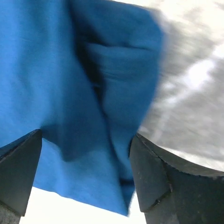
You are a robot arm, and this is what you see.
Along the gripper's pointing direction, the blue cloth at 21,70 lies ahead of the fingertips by 1 centimeter.
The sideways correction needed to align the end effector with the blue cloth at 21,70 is 4 centimeters left.
